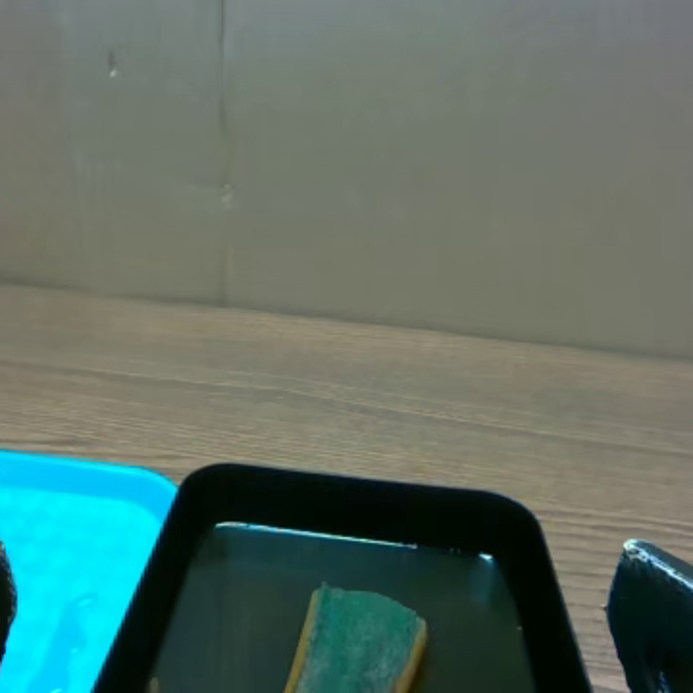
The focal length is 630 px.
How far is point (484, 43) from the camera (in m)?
0.510
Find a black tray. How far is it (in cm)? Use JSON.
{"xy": [443, 549], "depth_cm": 34.8}
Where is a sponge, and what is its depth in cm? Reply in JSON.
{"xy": [362, 634], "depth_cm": 26.5}
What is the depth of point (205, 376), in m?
0.519
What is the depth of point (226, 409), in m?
0.474
